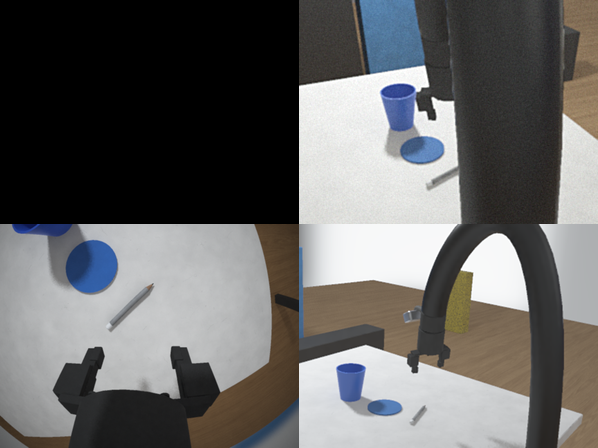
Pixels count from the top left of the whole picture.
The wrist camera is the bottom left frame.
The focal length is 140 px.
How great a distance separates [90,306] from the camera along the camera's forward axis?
220 millimetres

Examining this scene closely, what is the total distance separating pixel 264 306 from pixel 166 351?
10.18 inches

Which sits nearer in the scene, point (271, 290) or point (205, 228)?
point (205, 228)

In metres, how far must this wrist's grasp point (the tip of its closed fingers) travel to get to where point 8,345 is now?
0.354

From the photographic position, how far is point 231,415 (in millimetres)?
1692

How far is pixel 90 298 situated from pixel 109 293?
3.3 centimetres

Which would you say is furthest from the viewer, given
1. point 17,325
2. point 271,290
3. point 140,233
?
point 271,290

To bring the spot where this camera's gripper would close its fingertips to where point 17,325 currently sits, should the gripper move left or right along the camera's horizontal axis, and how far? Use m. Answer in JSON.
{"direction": "left", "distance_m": 0.273}

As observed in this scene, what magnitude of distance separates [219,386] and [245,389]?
1.629 metres

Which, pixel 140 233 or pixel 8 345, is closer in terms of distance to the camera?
pixel 140 233

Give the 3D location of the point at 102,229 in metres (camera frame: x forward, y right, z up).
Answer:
(0.171, -0.073, 0.168)

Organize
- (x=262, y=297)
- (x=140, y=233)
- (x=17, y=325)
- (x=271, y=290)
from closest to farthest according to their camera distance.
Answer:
(x=140, y=233) < (x=17, y=325) < (x=262, y=297) < (x=271, y=290)

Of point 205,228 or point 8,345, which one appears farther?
point 8,345

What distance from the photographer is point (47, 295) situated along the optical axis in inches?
7.92

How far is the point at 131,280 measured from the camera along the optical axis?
21.1 centimetres

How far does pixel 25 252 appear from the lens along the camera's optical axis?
15.9 cm

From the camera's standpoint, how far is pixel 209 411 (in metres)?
1.526

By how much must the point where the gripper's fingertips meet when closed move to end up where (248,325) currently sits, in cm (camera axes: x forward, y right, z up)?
(14.9, 23.5, 3.7)

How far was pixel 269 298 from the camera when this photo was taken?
24.6cm

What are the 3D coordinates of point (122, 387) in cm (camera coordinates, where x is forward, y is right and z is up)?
(29.8, -5.9, -11.5)

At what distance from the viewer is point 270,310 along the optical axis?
258 mm

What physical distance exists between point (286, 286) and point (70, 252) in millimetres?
1785

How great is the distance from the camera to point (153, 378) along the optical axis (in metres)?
0.296

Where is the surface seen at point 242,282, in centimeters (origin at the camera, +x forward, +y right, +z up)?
(22.7, 18.4, 10.6)

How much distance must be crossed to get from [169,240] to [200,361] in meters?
0.242

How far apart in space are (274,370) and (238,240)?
2.133m
